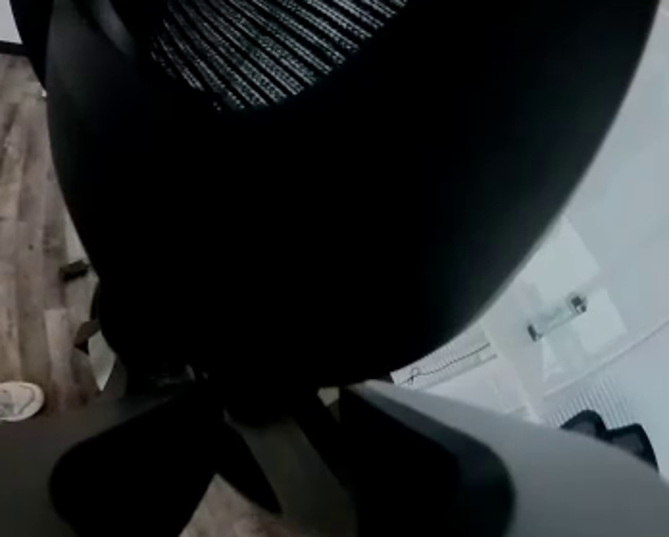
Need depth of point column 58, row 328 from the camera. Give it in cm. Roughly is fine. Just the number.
75

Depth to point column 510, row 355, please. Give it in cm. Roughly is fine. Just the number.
103

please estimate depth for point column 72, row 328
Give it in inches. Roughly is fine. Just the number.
31

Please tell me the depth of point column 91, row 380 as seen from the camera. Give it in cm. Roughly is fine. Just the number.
76

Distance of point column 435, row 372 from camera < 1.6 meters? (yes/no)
Yes.

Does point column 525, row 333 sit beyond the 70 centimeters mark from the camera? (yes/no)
Yes.

